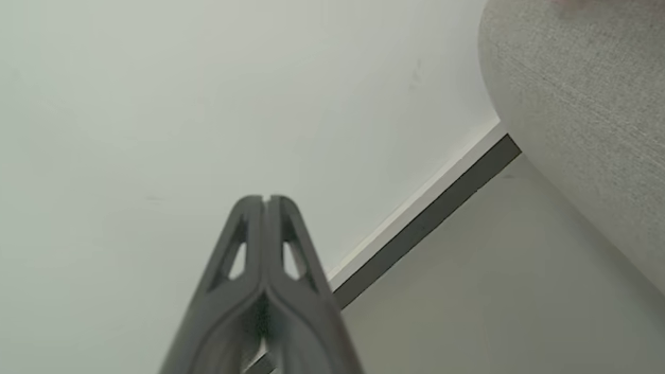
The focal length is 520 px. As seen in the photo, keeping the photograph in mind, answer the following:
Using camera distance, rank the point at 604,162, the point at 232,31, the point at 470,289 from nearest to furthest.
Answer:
1. the point at 604,162
2. the point at 232,31
3. the point at 470,289

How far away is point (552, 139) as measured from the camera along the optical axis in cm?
34.1

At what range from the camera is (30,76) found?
1.970 feet

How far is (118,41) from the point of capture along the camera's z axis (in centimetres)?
59.8

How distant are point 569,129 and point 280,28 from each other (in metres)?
0.402

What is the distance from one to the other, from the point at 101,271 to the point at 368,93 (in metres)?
0.484

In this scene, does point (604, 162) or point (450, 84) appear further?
point (450, 84)

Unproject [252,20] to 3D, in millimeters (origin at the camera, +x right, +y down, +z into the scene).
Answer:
(-98, -202, 613)

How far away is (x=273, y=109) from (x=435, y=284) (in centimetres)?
34.7

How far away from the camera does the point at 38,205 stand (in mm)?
690

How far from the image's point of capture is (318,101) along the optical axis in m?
0.681

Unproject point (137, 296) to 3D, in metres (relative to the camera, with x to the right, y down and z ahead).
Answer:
(-0.314, 0.175, 0.799)

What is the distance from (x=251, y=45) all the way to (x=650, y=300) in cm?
51.2

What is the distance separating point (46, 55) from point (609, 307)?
0.700 m

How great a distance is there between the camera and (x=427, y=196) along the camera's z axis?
2.560ft

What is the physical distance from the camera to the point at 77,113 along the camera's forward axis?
635 millimetres

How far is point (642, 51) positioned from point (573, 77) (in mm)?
45

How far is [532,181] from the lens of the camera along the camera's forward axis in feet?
2.431

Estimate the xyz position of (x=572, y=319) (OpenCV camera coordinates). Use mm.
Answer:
(259, 145, 595)

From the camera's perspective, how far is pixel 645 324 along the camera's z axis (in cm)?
53.8

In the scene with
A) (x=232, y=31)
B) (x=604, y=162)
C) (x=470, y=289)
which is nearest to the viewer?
(x=604, y=162)

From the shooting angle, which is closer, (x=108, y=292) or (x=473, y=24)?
(x=473, y=24)
